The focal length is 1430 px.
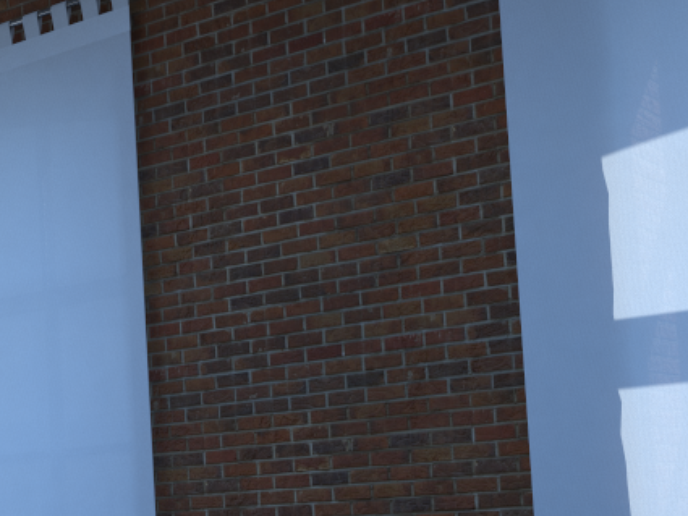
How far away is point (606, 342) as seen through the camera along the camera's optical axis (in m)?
5.28

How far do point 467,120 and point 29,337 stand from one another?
2.41 metres

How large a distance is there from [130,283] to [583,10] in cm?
233

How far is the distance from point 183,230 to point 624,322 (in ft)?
7.02

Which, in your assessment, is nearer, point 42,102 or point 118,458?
point 118,458

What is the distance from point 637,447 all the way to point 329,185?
5.70ft

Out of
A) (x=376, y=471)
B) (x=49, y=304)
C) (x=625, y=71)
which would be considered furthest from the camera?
(x=49, y=304)

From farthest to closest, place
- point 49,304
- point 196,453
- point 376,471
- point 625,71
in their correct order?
point 49,304 > point 196,453 > point 376,471 > point 625,71

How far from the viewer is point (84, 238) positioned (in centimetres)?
669

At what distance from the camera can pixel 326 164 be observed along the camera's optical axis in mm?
6104

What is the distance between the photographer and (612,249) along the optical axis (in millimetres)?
5312

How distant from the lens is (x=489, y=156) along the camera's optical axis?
5.71 m

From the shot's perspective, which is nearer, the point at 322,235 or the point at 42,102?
the point at 322,235

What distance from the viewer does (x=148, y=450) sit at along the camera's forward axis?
6347 mm

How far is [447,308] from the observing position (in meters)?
5.72

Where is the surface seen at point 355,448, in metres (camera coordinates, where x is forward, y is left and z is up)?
(5.87, -0.05, -0.78)

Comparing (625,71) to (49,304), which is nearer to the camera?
(625,71)

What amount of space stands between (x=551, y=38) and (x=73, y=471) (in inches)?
114

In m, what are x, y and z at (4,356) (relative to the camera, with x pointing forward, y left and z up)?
(6.89, 1.66, -0.47)

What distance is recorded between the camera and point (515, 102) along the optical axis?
18.3 feet

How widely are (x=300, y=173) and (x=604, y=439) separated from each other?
178 cm

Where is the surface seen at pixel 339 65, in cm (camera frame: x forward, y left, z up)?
(613, 3, 79)

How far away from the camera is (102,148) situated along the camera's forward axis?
21.9ft
